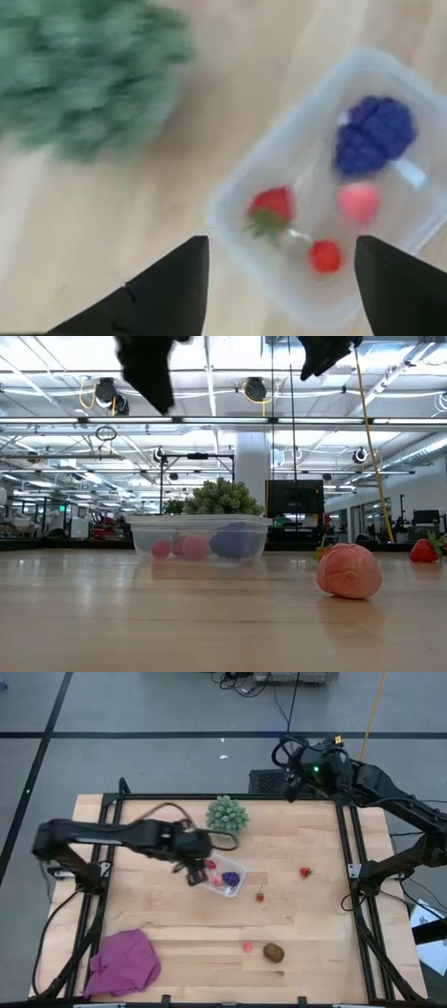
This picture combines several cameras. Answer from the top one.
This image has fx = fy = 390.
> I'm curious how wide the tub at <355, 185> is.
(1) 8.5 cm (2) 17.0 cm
2
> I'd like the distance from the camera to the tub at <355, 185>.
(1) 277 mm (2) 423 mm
1
